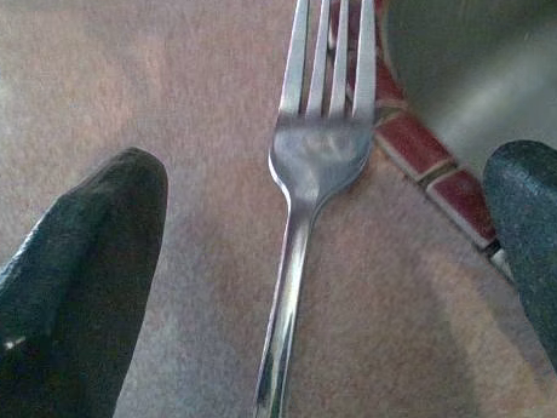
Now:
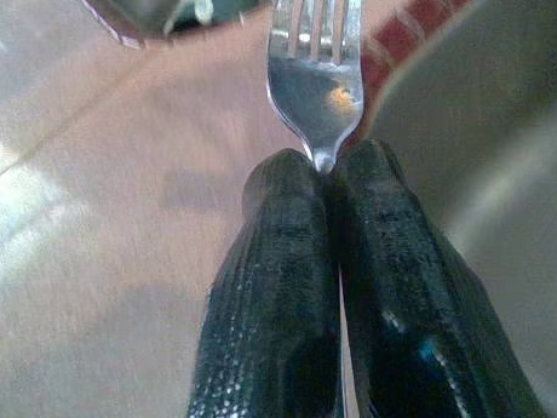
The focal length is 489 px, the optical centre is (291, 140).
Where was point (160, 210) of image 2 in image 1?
[110, 35]
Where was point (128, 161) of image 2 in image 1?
out of view
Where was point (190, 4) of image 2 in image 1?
out of view
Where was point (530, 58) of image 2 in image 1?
out of view
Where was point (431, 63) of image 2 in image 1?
out of view
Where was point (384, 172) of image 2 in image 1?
on the gripper
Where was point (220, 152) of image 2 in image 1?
out of view
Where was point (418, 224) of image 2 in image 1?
on the gripper
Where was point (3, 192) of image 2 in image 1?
out of view
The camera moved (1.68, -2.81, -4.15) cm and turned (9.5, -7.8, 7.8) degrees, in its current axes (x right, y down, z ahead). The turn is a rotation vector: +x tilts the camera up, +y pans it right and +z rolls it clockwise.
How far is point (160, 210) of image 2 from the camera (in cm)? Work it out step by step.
Same point in image 1: (110, 35)
Lens distortion: small
Corrected for the turn = (110, 35) rotated by (-9.5, 7.8, -7.8) degrees = (178, 140)
Disparity in y = 140 - 210 = -70 px
Pixels from centre = 140 - 140 = 0 px
Depth = (focal length × move down - pixels from centre × move ahead) / disparity = (489 × (-2.81) - 0 × (-4.15)) / (-70) = (-1374.09 - 0) / (-70) = -1374.09 / (-70) = 19.6 cm
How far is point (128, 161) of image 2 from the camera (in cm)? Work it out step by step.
Same point in image 1: out of view, so can't triangulate
Depth ≈ 21.9 cm
